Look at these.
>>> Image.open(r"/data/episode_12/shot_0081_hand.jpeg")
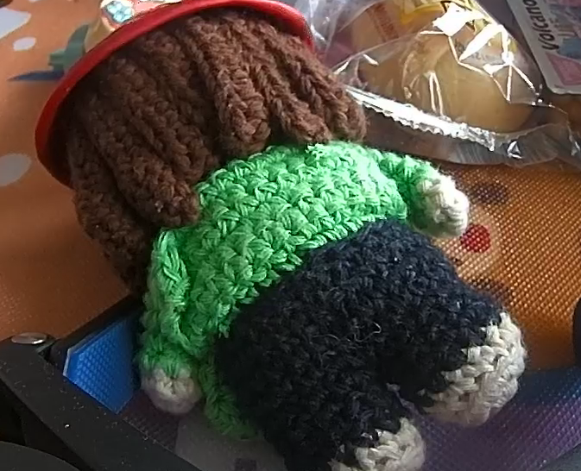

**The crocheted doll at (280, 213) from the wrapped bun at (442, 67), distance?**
Approximately 8.6 cm.

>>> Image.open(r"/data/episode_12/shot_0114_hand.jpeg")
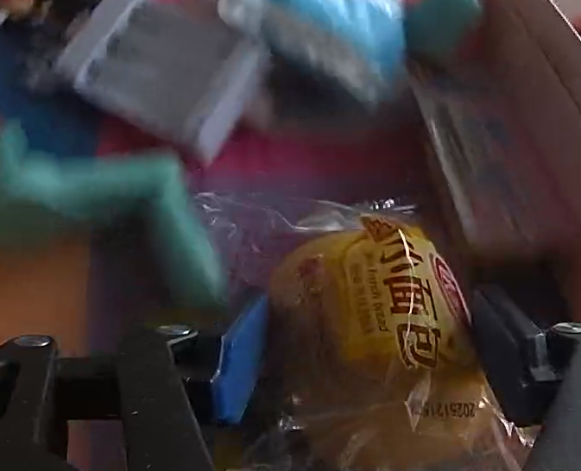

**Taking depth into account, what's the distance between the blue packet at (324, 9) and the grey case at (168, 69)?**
Around 6.2 cm, point to point.

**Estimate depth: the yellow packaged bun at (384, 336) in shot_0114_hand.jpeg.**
Close to 12.1 cm.

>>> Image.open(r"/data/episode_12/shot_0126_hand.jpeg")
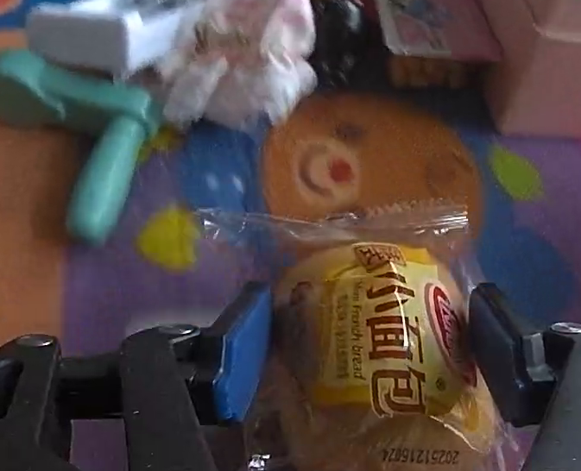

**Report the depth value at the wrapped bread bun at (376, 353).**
The wrapped bread bun at (376, 353) sits about 11.9 cm away.

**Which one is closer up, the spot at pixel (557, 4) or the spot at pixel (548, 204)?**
That's the spot at pixel (557, 4).

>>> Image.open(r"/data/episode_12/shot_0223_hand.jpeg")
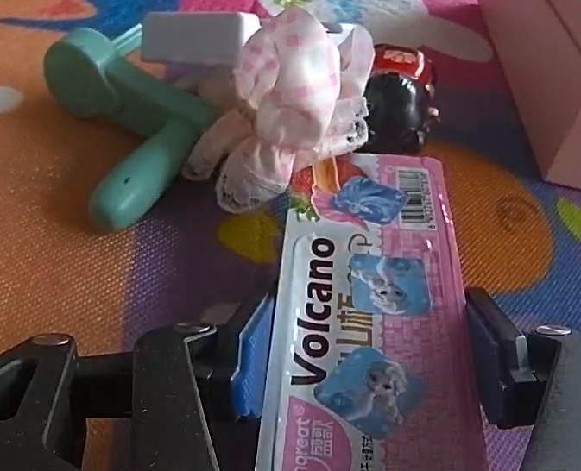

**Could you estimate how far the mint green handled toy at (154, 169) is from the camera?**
18.7 cm from the camera.

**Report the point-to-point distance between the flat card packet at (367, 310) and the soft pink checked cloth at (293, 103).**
It's about 5.5 cm.

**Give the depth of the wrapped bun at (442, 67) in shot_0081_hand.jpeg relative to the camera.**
About 17.9 cm from the camera.

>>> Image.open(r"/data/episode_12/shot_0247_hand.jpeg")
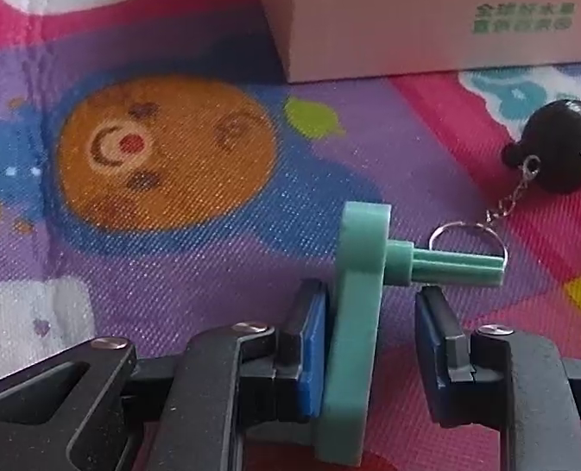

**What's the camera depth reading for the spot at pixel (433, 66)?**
Around 25.2 cm.

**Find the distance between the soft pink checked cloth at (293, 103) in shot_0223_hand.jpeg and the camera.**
That's 15.7 cm.

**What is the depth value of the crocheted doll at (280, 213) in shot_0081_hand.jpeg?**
Maybe 12.1 cm.

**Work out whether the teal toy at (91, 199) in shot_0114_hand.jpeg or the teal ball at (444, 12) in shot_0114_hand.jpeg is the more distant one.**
The teal ball is deeper.

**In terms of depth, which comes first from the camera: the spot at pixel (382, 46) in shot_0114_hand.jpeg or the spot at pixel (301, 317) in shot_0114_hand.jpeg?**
Should be the spot at pixel (301, 317) in shot_0114_hand.jpeg.

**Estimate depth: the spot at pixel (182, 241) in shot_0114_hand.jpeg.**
Approximately 19.3 cm.

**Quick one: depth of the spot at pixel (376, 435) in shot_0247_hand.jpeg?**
Approximately 14.8 cm.

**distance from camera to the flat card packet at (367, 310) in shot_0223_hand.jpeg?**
The camera is 13.6 cm from the flat card packet at (367, 310) in shot_0223_hand.jpeg.

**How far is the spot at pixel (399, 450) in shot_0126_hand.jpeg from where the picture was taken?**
Looks like 11.2 cm.

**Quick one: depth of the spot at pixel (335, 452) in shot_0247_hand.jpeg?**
The camera is 12.6 cm from the spot at pixel (335, 452) in shot_0247_hand.jpeg.

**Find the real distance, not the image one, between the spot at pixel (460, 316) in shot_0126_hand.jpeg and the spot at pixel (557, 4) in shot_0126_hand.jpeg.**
It's about 12.4 cm.

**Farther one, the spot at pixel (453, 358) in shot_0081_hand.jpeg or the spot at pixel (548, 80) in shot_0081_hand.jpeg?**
The more distant is the spot at pixel (548, 80) in shot_0081_hand.jpeg.

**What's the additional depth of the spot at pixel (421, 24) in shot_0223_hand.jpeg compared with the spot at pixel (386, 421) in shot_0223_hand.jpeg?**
Roughly 22.3 cm farther from the camera.

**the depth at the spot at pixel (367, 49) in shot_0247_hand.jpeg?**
Roughly 24.0 cm from the viewpoint.

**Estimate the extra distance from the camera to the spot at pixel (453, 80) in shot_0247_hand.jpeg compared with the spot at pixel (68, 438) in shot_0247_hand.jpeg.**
Around 18.0 cm, I think.

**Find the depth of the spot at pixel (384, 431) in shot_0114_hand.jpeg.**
The depth is 12.2 cm.

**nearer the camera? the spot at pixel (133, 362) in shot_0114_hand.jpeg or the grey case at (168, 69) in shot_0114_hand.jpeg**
Pretty sure it's the spot at pixel (133, 362) in shot_0114_hand.jpeg.

